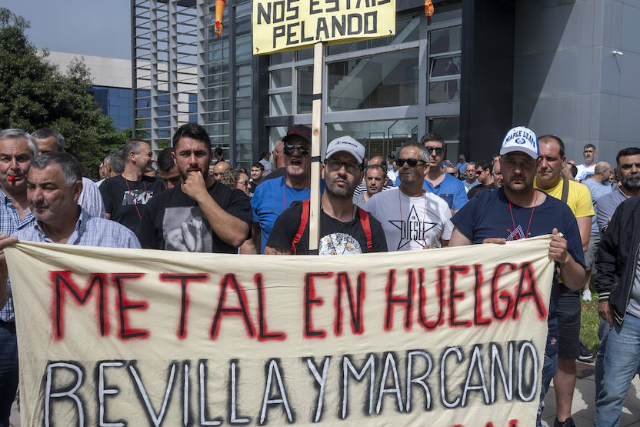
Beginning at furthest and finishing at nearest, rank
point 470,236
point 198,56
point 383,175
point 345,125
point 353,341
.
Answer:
point 198,56
point 345,125
point 383,175
point 470,236
point 353,341

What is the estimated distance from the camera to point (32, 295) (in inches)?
114

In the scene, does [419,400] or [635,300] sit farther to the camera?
[635,300]

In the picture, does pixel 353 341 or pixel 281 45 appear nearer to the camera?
pixel 353 341

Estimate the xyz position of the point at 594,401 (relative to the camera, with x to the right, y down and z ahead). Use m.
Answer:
(2.32, 1.60, 5.26)

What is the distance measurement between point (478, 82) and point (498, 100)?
98 cm

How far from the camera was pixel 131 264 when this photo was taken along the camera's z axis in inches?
116

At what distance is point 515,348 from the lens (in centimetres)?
324

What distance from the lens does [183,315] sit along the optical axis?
2.96 m

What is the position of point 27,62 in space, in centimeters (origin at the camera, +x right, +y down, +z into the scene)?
(-1211, -630, 2899)

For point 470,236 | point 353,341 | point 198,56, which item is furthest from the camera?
point 198,56

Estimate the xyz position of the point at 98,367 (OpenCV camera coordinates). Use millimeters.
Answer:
(-940, 661, 2913)

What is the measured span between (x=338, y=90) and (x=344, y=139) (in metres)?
18.2

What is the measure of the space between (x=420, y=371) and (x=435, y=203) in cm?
204

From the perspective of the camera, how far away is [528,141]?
3412 mm

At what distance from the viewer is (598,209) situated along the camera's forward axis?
219 inches

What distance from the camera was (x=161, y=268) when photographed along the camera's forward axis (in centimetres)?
297

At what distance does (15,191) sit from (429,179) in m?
4.01

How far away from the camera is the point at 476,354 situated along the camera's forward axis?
3.18 metres

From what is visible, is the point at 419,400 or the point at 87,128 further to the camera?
the point at 87,128

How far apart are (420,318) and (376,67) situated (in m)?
17.6

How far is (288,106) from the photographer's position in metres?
23.6

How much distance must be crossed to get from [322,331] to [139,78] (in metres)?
32.0
